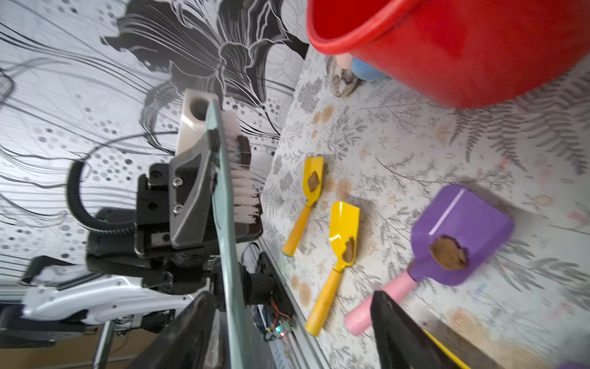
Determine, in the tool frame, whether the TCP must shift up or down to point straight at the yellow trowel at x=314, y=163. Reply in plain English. In the gripper's own frame, the vertical direction toward the yellow trowel at x=314, y=163 is down.
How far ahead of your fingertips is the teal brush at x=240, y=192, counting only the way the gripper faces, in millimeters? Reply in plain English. The along-axis distance from the fingertips to the teal brush at x=240, y=192 works out to 56 millimeters.
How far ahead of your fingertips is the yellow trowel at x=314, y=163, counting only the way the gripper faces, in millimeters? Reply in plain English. The along-axis distance from the fingertips to the yellow trowel at x=314, y=163 works out to 348 millimeters.
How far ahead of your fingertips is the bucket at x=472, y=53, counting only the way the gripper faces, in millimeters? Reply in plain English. The along-axis distance from the fingertips to the bucket at x=472, y=53 works out to 112 millimeters.
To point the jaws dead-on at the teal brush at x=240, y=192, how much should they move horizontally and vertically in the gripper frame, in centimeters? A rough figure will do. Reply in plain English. In the end effector's frame, pointing the fingers straight at the teal brush at x=240, y=192 calls for a shift of 3 centimeters to the left and 2 centimeters up.
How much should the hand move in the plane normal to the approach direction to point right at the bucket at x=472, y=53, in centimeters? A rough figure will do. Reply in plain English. To line the gripper up with the bucket at x=472, y=53 in its own frame, it should move 13 centimeters to the right and 10 centimeters up.
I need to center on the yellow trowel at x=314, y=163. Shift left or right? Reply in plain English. To reach the yellow trowel at x=314, y=163, the hand has to go right.
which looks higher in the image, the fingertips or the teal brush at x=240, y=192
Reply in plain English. In the image, the teal brush at x=240, y=192 appears higher than the fingertips.
